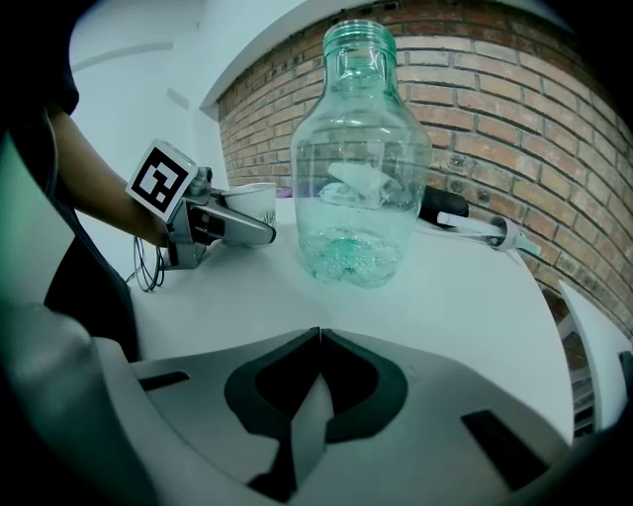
The scene depth at the surface at (338, 284) is 15.2 centimeters.
The vector from the surface at (429, 201) to the surface at (414, 279) has a length of 21.7 centimeters.
Of the two, the surface at (229, 146) and the surface at (207, 338), the farther is the surface at (229, 146).
Measured from the camera, the surface at (227, 251) is 21.5 centimeters away.
The estimated depth of the surface at (414, 279) from the camera is 15.2 centimeters.
